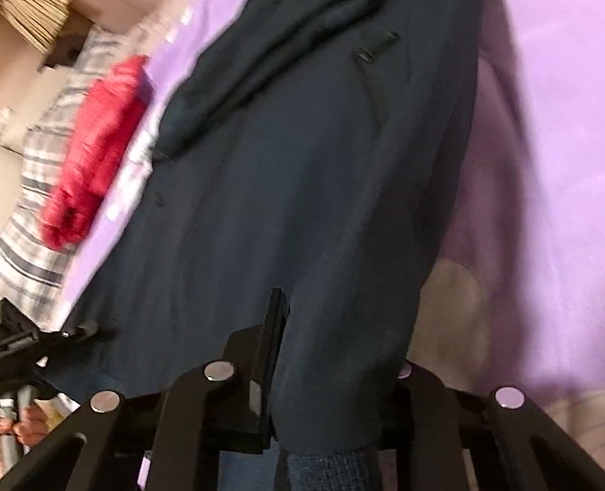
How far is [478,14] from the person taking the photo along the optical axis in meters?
0.149

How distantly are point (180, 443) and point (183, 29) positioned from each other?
922 millimetres

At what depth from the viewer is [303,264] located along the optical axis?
0.194 metres

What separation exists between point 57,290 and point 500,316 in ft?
3.782

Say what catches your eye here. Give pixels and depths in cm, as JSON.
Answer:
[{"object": "red garment", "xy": [101, 149], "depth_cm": 81.1}]

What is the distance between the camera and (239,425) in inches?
2.93

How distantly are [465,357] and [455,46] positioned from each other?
0.129 metres

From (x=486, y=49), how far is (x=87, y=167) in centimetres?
89.6

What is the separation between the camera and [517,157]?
130 millimetres

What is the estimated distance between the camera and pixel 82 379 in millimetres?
352

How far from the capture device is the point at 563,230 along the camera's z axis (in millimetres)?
107

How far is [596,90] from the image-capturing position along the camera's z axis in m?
0.107

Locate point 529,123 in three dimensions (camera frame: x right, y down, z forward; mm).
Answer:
(97, -49, 130)

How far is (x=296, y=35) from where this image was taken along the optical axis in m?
0.293

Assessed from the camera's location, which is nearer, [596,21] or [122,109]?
[596,21]

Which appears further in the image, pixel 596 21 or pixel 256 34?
pixel 256 34

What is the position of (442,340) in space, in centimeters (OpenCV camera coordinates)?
(5.2, 3.7, 13.0)
